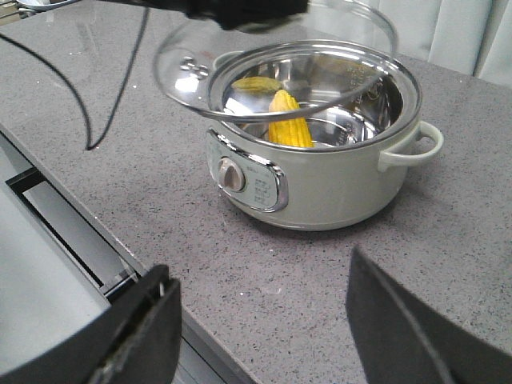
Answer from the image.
Best lateral move for the gripper to clear the knob: right.
Measured along the camera's axes, the move that sends the yellow corn at pixel (258, 84) to where the knob at pixel (232, 179) is comes to 2.9 centimetres left, 12.4 centimetres down and 9.5 centimetres back.
